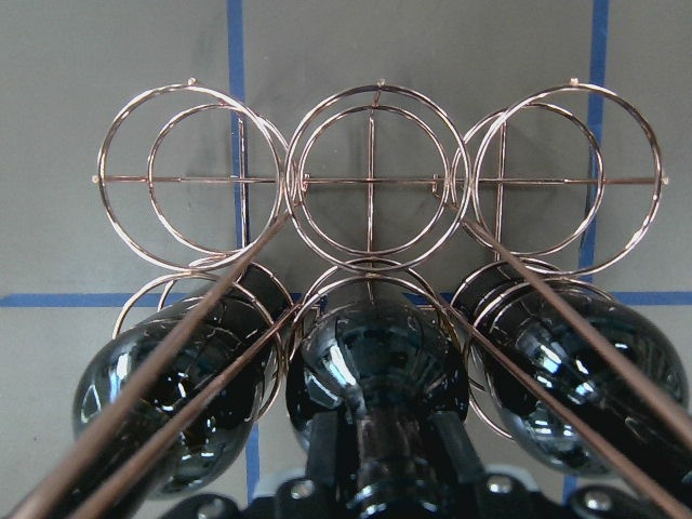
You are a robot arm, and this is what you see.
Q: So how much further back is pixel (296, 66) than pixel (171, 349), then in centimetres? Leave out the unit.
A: 14.5
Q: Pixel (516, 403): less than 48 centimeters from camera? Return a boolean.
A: true
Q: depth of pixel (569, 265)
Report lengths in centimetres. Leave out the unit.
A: 34.9
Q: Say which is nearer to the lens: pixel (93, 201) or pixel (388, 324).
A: pixel (388, 324)
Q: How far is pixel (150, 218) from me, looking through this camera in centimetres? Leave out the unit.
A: 35.2
